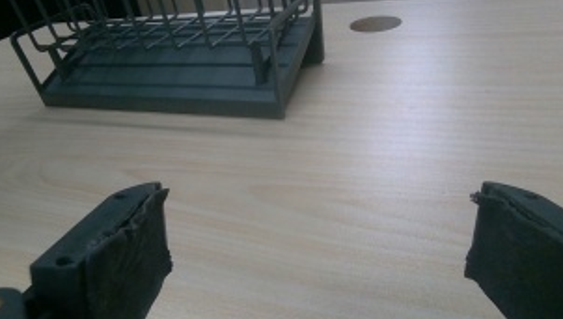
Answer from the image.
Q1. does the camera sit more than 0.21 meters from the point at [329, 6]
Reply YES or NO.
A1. YES.

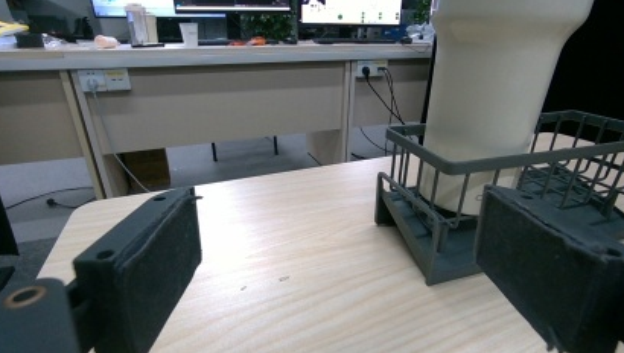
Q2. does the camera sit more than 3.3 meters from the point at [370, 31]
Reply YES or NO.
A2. NO.

